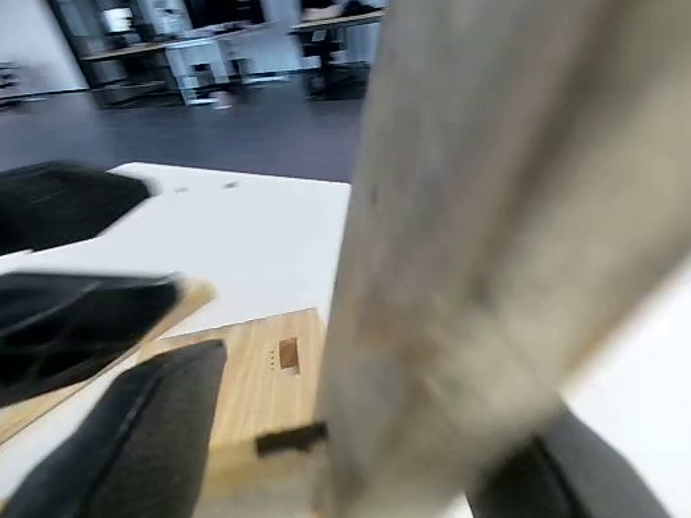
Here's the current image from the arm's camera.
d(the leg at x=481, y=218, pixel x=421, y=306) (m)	0.016
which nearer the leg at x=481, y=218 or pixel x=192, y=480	leg at x=481, y=218
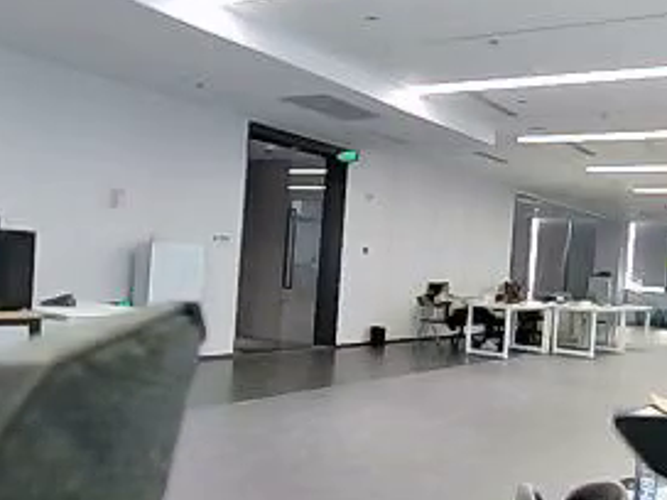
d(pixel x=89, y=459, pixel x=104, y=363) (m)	0.009
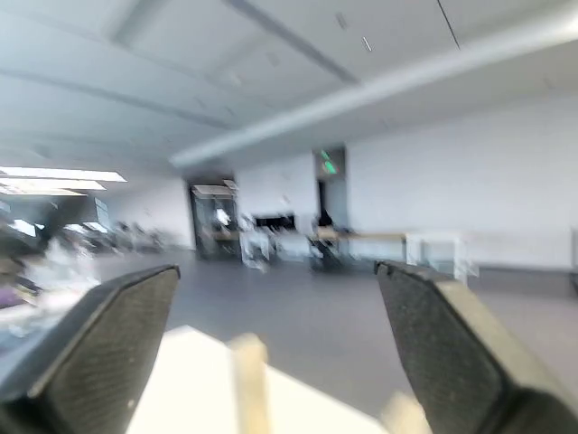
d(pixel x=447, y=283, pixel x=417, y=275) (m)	0.008
